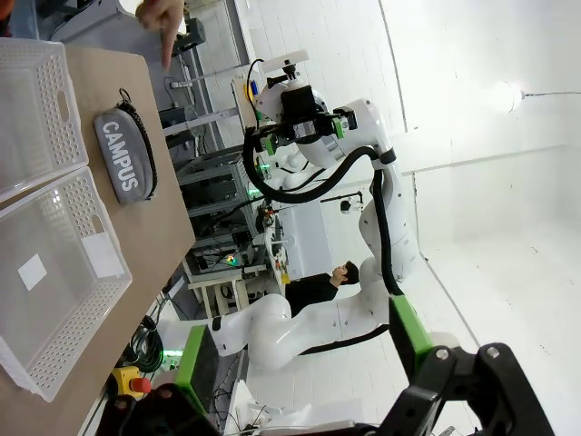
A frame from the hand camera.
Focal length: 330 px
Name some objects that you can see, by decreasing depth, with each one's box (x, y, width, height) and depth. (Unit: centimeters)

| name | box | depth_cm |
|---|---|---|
| red emergency stop button | [129, 378, 23, 15] | 62.3 |
| white plastic basket | [0, 167, 132, 234] | 43.7 |
| white plastic basket | [0, 38, 88, 164] | 41.4 |

